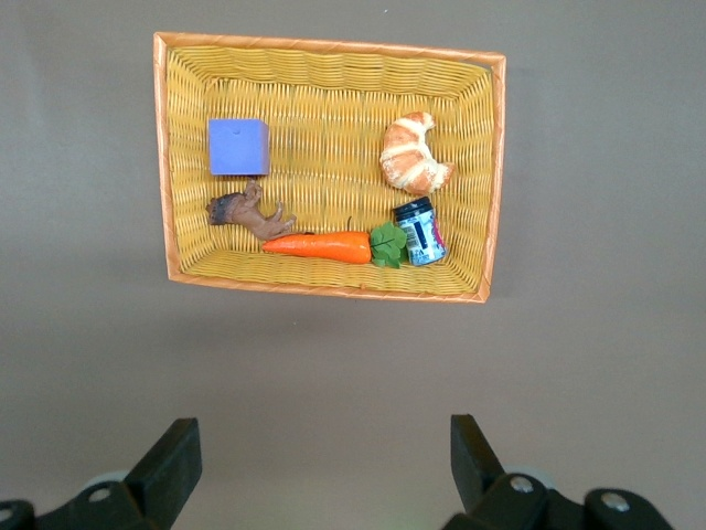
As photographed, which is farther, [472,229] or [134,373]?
[134,373]

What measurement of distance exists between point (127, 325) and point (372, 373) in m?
0.352

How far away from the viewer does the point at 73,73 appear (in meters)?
0.540

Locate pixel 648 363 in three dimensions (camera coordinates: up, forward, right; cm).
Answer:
(-13.6, 59.4, 41.1)

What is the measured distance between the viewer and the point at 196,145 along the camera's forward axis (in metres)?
0.533

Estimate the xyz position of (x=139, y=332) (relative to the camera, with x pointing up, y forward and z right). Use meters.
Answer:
(-0.093, 0.599, -0.305)

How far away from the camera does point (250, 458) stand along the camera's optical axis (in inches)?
24.76

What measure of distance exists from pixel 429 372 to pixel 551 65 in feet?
1.410

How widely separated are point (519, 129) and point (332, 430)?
19.04 inches

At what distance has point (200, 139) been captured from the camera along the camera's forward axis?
0.538 meters

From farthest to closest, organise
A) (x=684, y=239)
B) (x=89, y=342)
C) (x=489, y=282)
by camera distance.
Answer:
(x=89, y=342) → (x=684, y=239) → (x=489, y=282)

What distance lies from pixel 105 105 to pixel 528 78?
541 millimetres

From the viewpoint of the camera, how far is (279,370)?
604mm

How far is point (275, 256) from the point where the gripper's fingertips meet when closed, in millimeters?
416

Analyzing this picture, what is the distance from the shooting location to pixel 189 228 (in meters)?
0.530

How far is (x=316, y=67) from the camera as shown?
0.499 metres

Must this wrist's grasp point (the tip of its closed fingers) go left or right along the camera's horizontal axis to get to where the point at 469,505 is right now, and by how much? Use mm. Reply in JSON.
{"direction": "right", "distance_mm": 43}

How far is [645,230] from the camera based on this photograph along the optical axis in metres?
0.561

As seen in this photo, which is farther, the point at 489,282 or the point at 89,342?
the point at 89,342

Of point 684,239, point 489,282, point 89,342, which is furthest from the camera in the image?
point 89,342

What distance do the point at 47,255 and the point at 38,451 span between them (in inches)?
11.70

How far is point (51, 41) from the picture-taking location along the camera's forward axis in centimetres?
53.4

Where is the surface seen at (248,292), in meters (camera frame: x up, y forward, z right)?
(-0.035, 0.586, -0.147)

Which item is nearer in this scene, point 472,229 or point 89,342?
point 472,229

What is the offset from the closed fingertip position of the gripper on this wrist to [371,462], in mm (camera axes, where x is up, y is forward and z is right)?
(-228, 463, 34)

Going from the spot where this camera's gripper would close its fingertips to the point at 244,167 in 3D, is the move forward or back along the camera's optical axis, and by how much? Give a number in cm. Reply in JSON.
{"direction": "forward", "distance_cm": 33.3}

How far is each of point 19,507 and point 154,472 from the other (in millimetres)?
29
